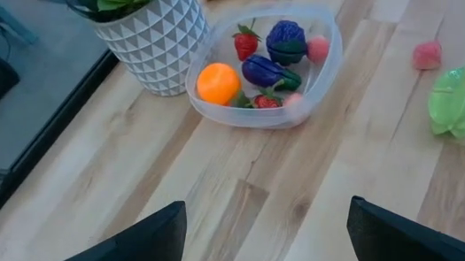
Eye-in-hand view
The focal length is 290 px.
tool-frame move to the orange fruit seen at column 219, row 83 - Left by 3.3 centimeters, up by 2.8 centimeters, forward by 24.4 centimeters
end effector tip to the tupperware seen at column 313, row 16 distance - 30.5 centimeters
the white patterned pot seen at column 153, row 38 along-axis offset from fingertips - 26.4 centimeters
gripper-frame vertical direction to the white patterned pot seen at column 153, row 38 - Up
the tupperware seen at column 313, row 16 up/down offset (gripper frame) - Up by 10.2 centimeters
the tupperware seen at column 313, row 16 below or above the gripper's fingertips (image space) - Above
